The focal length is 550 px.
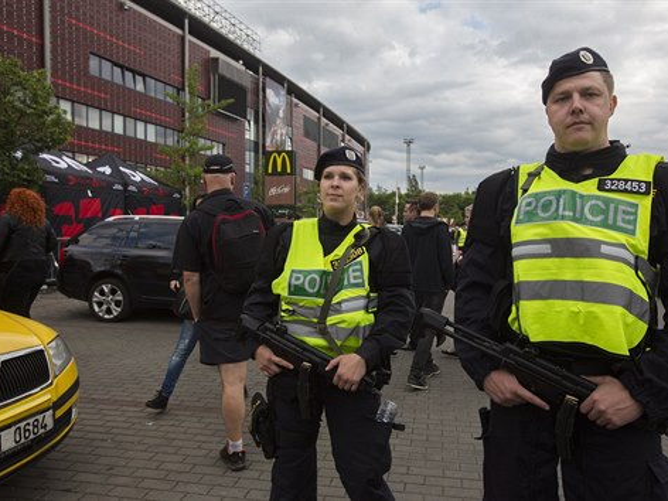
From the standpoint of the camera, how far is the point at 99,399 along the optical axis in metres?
5.10

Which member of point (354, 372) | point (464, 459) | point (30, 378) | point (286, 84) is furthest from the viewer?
point (286, 84)

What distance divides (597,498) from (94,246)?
30.1ft

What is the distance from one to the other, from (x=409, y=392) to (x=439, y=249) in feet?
5.19

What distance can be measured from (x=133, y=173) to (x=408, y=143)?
6287 cm

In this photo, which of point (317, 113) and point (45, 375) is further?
point (317, 113)

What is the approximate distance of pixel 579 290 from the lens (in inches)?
63.3

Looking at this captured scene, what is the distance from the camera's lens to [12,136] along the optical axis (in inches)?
513

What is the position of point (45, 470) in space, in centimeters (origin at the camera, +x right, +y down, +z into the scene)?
(-181, 139, 360)

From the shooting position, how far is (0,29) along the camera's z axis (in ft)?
78.5

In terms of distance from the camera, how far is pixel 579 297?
63.3 inches

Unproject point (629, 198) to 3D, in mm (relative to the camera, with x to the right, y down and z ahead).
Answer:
(894, -157, 1631)

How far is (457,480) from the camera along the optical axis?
3.47m

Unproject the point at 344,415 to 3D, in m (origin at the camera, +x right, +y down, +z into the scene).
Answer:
(0.05, 0.68, 2.29)

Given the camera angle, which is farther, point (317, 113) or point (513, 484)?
point (317, 113)

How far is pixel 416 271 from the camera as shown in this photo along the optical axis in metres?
6.07

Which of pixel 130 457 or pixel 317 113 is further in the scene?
pixel 317 113

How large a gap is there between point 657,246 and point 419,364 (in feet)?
13.6

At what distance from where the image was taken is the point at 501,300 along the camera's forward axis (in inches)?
74.0

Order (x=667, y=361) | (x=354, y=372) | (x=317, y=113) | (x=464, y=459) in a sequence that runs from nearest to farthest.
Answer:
(x=667, y=361)
(x=354, y=372)
(x=464, y=459)
(x=317, y=113)

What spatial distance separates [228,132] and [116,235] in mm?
36509

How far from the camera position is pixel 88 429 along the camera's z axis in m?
4.35

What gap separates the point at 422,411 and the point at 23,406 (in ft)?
10.3
